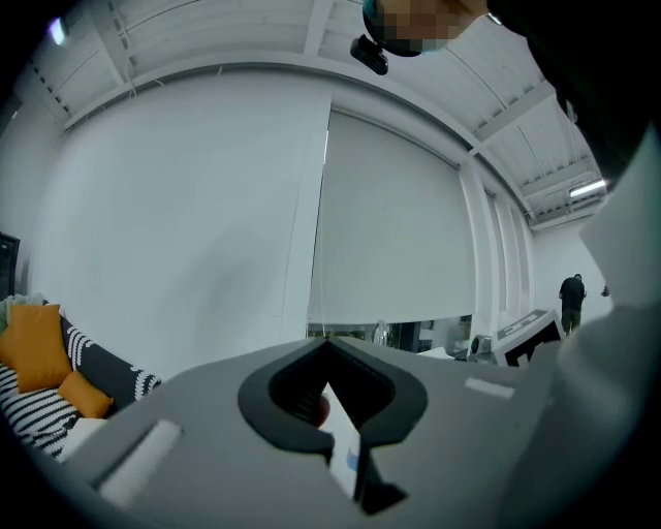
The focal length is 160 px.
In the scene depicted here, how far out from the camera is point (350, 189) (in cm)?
88.8

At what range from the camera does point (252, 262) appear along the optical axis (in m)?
0.547

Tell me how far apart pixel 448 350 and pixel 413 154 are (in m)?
2.070

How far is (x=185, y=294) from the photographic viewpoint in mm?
465

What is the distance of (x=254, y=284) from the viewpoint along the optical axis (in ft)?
1.766

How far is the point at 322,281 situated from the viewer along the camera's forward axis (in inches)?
30.37

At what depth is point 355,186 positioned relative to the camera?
0.901m

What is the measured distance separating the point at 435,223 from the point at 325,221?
87.8 cm

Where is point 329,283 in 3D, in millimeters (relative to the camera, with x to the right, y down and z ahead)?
(17, 114, 779)

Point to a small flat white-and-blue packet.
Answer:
[344, 441]

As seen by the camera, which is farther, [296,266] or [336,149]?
[336,149]

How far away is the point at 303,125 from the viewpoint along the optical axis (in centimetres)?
68.9

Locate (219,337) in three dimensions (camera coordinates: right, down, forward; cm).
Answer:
(-39.6, 28.3, 47.7)

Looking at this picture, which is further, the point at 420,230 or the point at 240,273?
the point at 420,230

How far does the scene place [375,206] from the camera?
35.96 inches

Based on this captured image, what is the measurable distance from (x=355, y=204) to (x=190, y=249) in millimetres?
853

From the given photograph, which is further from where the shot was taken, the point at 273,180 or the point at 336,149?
the point at 336,149

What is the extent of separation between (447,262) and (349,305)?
2.889 ft
